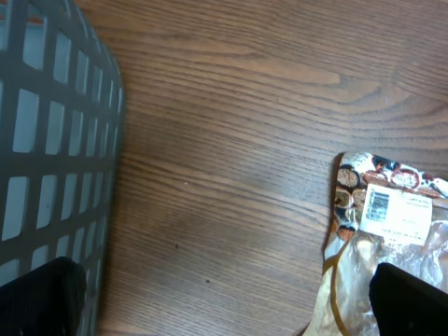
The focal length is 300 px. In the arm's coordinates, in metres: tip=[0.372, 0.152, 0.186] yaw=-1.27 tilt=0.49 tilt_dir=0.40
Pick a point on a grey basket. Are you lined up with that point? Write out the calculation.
Grey basket: pixel (24, 103)
Going straight down, the gripper lands at: (233, 210)
Error right in the picture ~ -0.089 m
Error up in the picture ~ 0.063 m
Picture right, in the arm's axes = (cos(yaw), sin(yaw)) = (cos(-1.27), sin(-1.27)) = (0.296, -0.955)
Picture up, in the arm's axes = (-sin(yaw), cos(yaw)) = (0.955, 0.296)
Move = error right * picture right + error up * picture up = -0.089 * (0.296, -0.955) + 0.063 * (0.955, 0.296) = (0.034, 0.104) m
Goal = tip + move = (0.372, 0.152) + (0.034, 0.104) = (0.406, 0.256) m
Length of the move = sqrt(0.034**2 + 0.104**2) = 0.109 m
Lined up (within 0.02 m)? 0.109 >= 0.02, so no
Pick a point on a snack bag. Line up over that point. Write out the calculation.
Snack bag: pixel (423, 224)
Going straight down, the gripper lands at: (233, 210)
Error right in the picture ~ 0.153 m
Error up in the picture ~ -0.006 m
Picture right, in the arm's axes = (cos(yaw), sin(yaw)) = (cos(-1.27), sin(-1.27)) = (0.296, -0.955)
Picture up, in the arm's axes = (-sin(yaw), cos(yaw)) = (0.955, 0.296)
Move = error right * picture right + error up * picture up = 0.153 * (0.296, -0.955) + (-0.006) * (0.955, 0.296) = (0.040, -0.148) m
Goal = tip + move = (0.372, 0.152) + (0.040, -0.148) = (0.412, 0.004) m
Length of the move = sqrt(0.040**2 + (-0.148)**2) = 0.153 m
Lined up before the move (within 0.02 m)? 0.153 >= 0.02, so no
